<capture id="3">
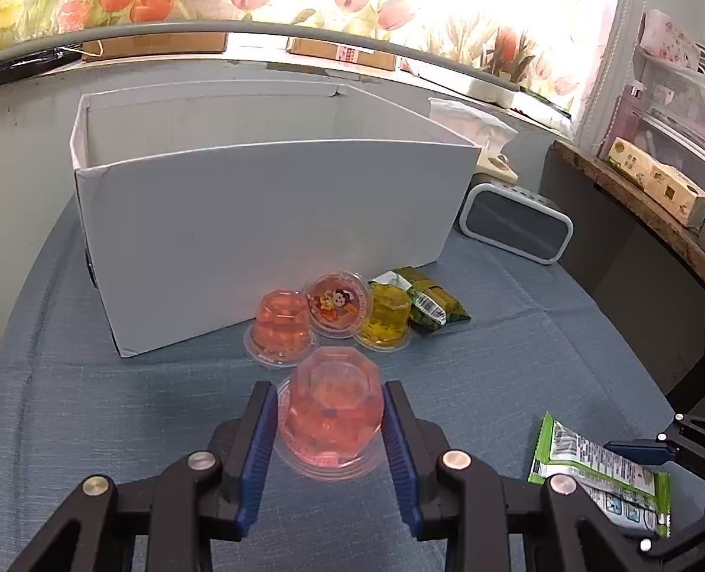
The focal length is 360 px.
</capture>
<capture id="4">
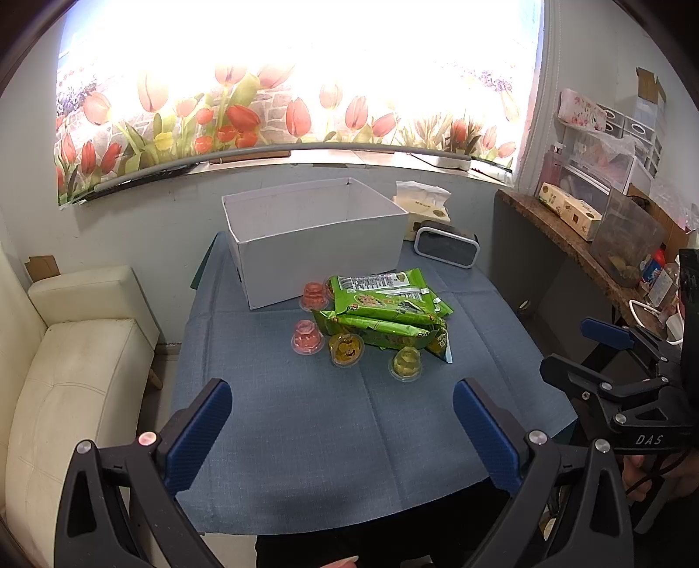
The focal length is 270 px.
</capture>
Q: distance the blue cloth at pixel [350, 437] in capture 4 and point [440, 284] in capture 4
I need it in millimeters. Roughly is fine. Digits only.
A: 328
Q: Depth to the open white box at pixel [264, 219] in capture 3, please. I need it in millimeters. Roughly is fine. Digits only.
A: 190
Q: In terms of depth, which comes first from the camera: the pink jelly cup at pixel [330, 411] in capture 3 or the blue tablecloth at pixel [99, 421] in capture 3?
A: pink jelly cup
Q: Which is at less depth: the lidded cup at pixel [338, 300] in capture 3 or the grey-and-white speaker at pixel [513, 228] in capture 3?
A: lidded cup
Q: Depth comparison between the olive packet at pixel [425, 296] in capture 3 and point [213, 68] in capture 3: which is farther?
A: point [213, 68] in capture 3
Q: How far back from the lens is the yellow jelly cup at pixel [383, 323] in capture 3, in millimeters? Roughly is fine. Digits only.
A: 241
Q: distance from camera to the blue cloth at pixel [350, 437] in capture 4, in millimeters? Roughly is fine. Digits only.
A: 268
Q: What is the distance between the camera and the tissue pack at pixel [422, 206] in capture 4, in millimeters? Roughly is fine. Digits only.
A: 561
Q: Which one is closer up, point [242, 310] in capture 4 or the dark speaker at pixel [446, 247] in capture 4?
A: point [242, 310] in capture 4
